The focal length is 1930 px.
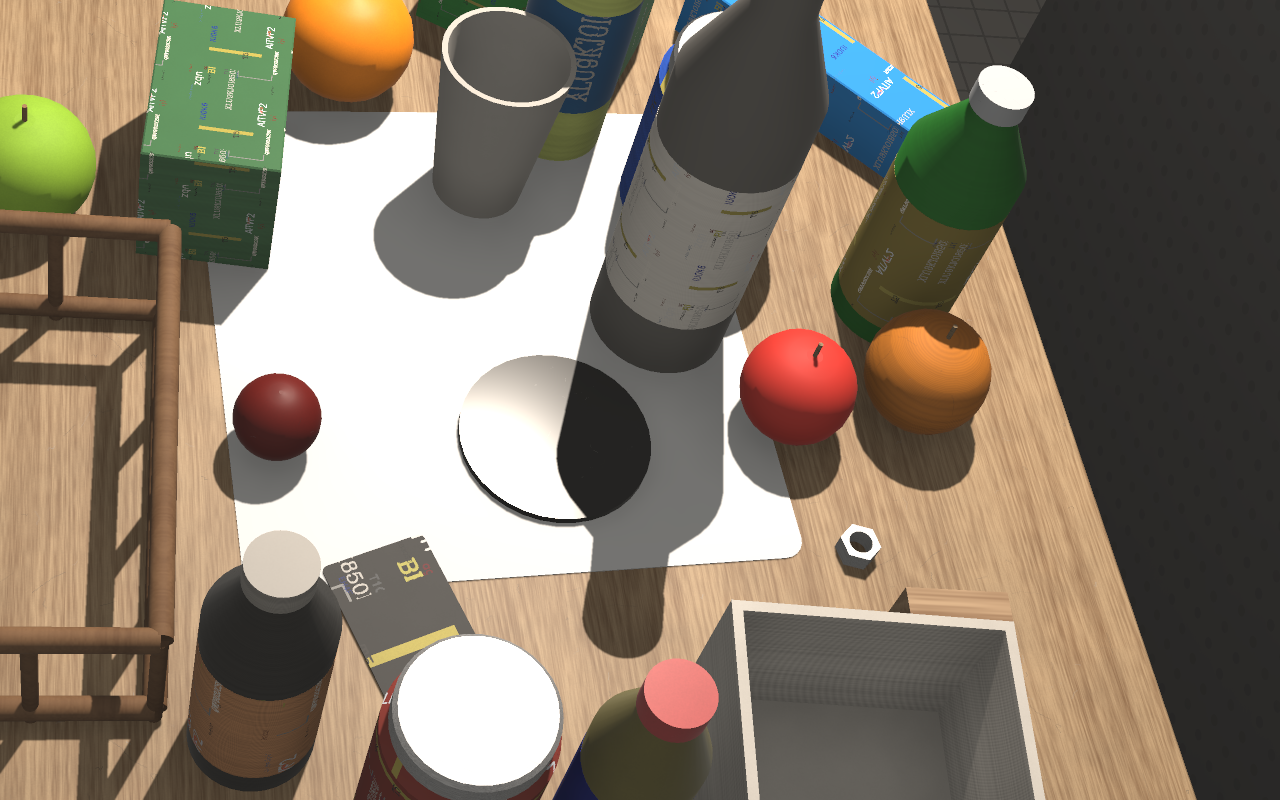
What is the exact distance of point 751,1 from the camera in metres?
0.870

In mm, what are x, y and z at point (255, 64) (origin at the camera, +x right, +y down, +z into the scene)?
(-197, -172, 990)

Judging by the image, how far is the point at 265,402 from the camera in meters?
0.921

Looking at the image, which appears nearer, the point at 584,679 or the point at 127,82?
the point at 584,679

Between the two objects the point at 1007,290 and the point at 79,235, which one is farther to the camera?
the point at 1007,290

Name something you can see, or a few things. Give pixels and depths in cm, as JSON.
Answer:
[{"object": "bottle", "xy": [648, 740], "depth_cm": 75.7}]

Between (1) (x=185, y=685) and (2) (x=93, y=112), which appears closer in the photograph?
(1) (x=185, y=685)

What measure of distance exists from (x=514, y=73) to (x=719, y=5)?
17.1 cm

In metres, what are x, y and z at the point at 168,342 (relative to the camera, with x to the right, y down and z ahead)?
(-0.216, -0.026, 0.885)

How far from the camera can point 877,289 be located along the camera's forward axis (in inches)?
41.70

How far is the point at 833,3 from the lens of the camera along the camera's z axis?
1247mm

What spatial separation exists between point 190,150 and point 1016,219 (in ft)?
2.836

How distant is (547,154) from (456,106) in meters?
0.113

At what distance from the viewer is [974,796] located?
35.65 inches

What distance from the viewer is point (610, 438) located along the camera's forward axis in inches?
39.49

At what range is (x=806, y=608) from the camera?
0.871m

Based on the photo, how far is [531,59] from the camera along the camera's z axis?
104.2cm

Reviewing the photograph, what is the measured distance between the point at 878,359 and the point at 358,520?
0.289m
